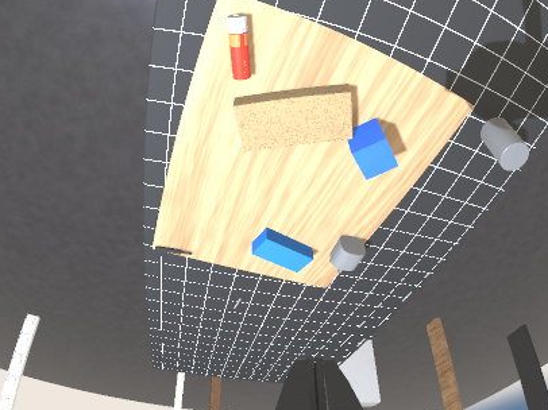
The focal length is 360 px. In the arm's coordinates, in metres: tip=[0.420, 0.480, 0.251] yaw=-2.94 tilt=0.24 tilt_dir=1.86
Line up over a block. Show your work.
Block: pixel (371, 150)
Going straight down, the gripper lands at: (283, 45)
Offset right in the image ≈ 0.091 m
Offset up in the image ≈ -0.098 m
Image right, in the arm's axes = (cos(yaw), sin(yaw)) = (cos(-2.94), sin(-2.94)) = (-0.980, -0.200)
Image up, in the arm's axes = (-sin(yaw), cos(yaw)) = (0.200, -0.980)
Move = offset right * image right + offset up * image up = 0.091 * (-0.980, -0.200) + (-0.098) * (0.200, -0.980) = (-0.109, 0.078) m
New position = tip + move = (0.420, 0.480) + (-0.109, 0.078) = (0.311, 0.558) m
Distance to move = sqrt((-0.109)^2 + 0.078^2) = 0.134 m
Lined up already (within 0.02 m)? 0.134 >= 0.02, so no
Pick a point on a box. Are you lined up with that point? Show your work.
Box: pixel (294, 116)
Going straight down, the gripper lands at: (283, 45)
Offset right in the image ≈ 0.011 m
Offset up in the image ≈ -0.072 m
Image right, in the arm's axes = (cos(yaw), sin(yaw)) = (cos(-2.94), sin(-2.94)) = (-0.980, -0.200)
Image up, in the arm's axes = (-sin(yaw), cos(yaw)) = (0.200, -0.980)
Move = offset right * image right + offset up * image up = 0.011 * (-0.980, -0.200) + (-0.072) * (0.200, -0.980) = (-0.025, 0.068) m
New position = tip + move = (0.420, 0.480) + (-0.025, 0.068) = (0.395, 0.548) m
Distance to move = sqrt((-0.025)^2 + 0.068^2) = 0.072 m
Lined up (within 0.02 m)? 0.072 >= 0.02, so no
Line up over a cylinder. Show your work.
Cylinder: pixel (504, 143)
Going straight down, the gripper lands at: (283, 45)
Offset right in the image ≈ 0.251 m
Offset up in the image ≈ -0.077 m
Image right, in the arm's axes = (cos(yaw), sin(yaw)) = (cos(-2.94), sin(-2.94)) = (-0.980, -0.200)
Image up, in the arm's axes = (-sin(yaw), cos(yaw)) = (0.200, -0.980)
Move = offset right * image right + offset up * image up = 0.251 * (-0.980, -0.200) + (-0.077) * (0.200, -0.980) = (-0.261, 0.025) m
New position = tip + move = (0.420, 0.480) + (-0.261, 0.025) = (0.159, 0.505) m
Distance to move = sqrt((-0.261)^2 + 0.025^2) = 0.262 m
Lined up already (within 0.02 m)? 0.262 >= 0.02, so no
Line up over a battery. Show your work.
Battery: pixel (239, 46)
Going straight down, the gripper lands at: (283, 45)
Offset right in the image ≈ -0.042 m
Offset up in the image ≈ 0.005 m
Image right, in the arm's axes = (cos(yaw), sin(yaw)) = (cos(-2.94), sin(-2.94)) = (-0.980, -0.200)
Image up, in the arm's axes = (-sin(yaw), cos(yaw)) = (0.200, -0.980)
Move = offset right * image right + offset up * image up = -0.042 * (-0.980, -0.200) + 0.005 * (0.200, -0.980) = (0.042, 0.004) m
New position = tip + move = (0.420, 0.480) + (0.042, 0.004) = (0.462, 0.484) m
Distance to move = sqrt(0.042^2 + 0.004^2) = 0.042 m
Lined up already (within 0.02 m)? 0.042 >= 0.02, so no
